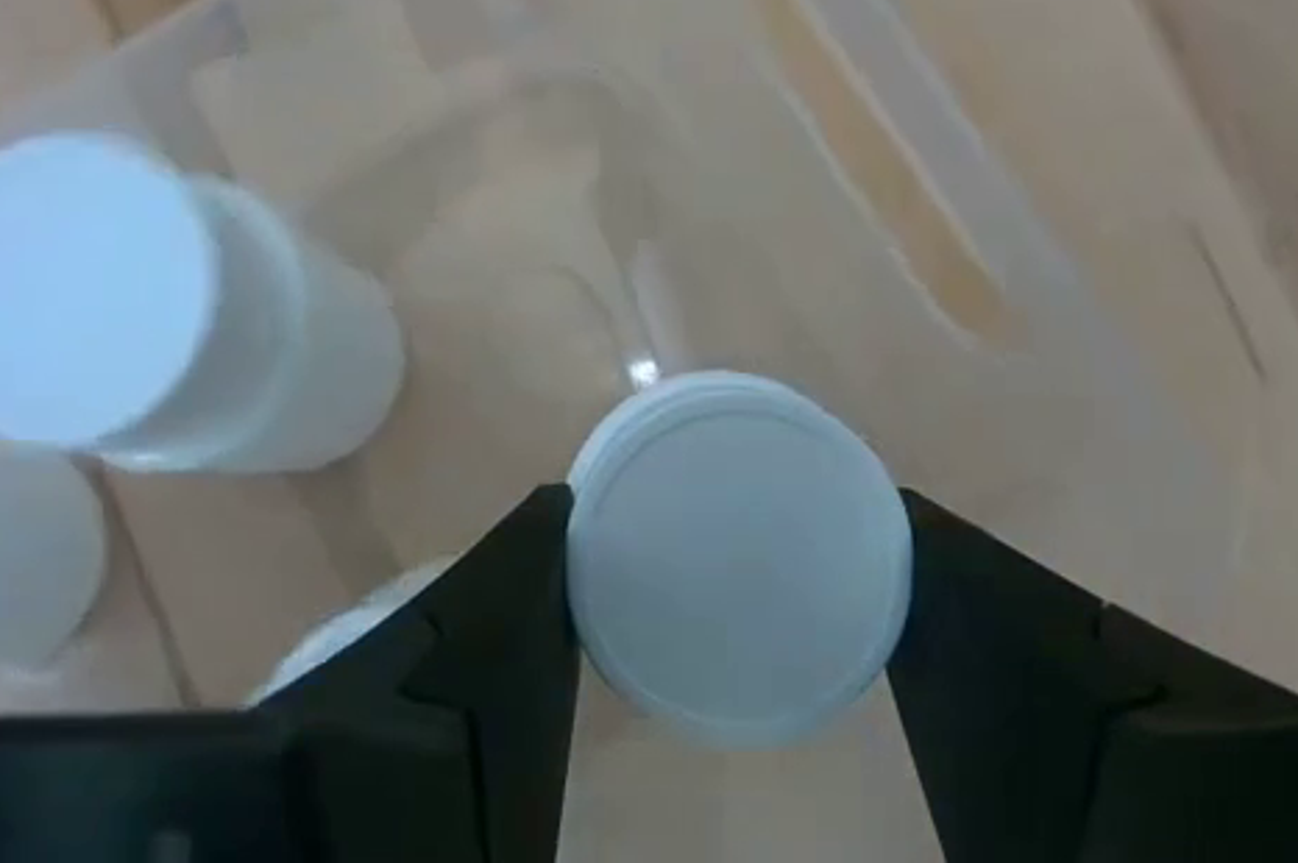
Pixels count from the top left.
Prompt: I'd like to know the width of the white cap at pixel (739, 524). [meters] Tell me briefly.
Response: The span of the white cap at pixel (739, 524) from edge to edge is 0.035 metres.

